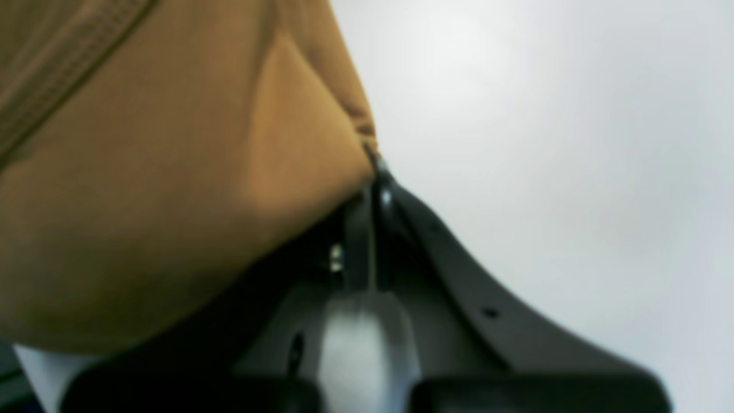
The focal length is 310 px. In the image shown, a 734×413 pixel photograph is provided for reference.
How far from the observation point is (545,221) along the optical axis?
100 mm

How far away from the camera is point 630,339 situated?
10.1cm

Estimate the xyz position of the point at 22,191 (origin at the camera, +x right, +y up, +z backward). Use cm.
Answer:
(-11.2, 0.5, -10.0)

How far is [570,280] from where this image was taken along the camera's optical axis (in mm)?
102

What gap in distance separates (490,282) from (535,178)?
51 mm

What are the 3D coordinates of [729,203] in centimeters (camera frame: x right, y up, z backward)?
(10.9, 0.1, -9.3)

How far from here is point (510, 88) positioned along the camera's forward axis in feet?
0.322

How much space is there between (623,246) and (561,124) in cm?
4.2

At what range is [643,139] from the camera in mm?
93

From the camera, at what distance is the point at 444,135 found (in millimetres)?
102

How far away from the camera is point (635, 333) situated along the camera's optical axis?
0.100 metres

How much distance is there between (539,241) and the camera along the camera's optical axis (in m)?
0.102

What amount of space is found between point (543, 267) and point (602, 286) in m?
0.019

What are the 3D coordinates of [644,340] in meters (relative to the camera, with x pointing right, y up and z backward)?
(0.089, -0.043, -0.100)

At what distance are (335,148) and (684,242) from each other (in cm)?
11.0

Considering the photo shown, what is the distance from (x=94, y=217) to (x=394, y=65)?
4.29 inches

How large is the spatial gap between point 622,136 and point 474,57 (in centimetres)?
5.1

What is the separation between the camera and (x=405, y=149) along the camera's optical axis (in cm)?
10.4
